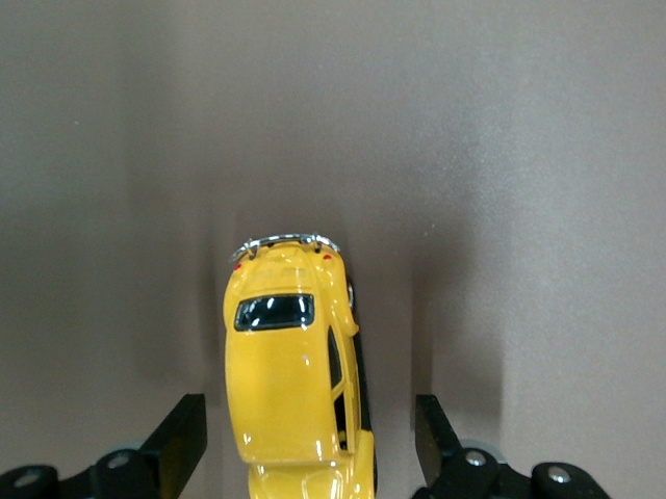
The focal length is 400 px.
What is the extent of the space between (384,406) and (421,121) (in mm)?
106

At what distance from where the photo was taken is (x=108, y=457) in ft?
0.35

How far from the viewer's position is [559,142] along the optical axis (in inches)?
5.21

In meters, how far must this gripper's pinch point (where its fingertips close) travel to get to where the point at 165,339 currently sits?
0.07

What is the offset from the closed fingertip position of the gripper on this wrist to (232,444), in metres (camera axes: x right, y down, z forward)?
(-0.033, 0.017, 0.002)

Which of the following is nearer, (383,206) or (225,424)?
(383,206)

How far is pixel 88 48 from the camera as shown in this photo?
0.15 m

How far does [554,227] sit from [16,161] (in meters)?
0.21

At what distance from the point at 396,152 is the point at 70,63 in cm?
13.1

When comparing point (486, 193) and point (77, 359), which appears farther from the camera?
point (77, 359)

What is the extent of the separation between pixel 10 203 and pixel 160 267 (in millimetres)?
71

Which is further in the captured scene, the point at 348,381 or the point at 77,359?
the point at 77,359

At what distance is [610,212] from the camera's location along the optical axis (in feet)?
0.44

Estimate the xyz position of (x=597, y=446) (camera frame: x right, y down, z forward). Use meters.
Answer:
(0.094, 0.069, 0.144)

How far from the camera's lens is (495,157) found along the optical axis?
0.14m

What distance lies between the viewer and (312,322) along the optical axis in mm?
121

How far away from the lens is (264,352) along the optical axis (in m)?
0.12

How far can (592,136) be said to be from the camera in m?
0.13

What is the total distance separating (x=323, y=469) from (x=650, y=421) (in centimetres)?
11.6

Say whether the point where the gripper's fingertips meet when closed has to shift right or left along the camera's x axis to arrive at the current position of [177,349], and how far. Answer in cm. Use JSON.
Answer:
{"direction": "left", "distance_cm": 5.5}

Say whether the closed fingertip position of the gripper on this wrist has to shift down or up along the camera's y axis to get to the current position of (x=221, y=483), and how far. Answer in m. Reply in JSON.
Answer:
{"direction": "down", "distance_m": 0.035}

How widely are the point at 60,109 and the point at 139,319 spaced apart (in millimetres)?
89

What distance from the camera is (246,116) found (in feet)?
0.48

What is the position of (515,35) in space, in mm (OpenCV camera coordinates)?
(58, -71, 130)

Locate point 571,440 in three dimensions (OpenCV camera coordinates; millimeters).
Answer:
(85, 68, 145)
